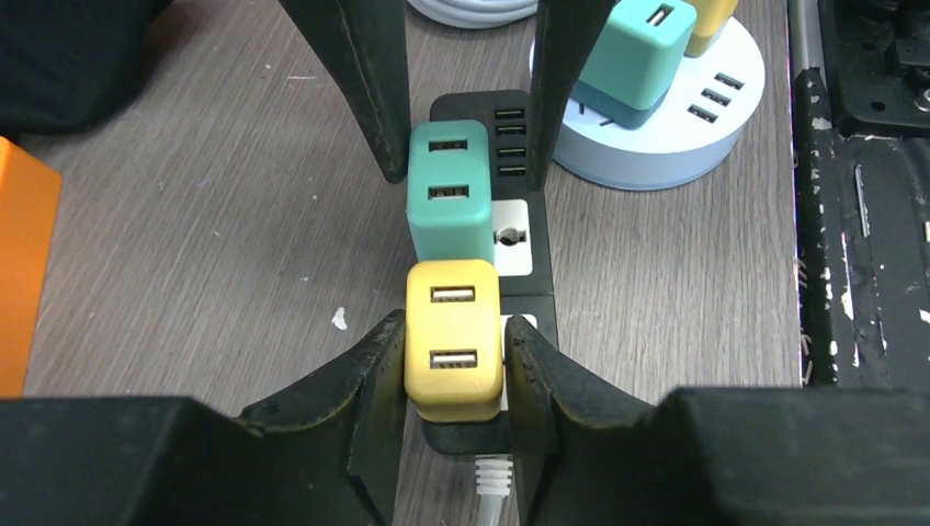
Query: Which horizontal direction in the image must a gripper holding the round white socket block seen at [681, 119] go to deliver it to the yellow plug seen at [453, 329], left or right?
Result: left
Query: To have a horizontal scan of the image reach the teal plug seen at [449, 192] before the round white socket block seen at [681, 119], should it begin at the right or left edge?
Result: left
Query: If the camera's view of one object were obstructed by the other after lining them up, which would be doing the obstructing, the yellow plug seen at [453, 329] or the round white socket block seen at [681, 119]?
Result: the yellow plug
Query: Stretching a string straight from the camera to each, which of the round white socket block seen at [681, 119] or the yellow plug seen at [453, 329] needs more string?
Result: the round white socket block
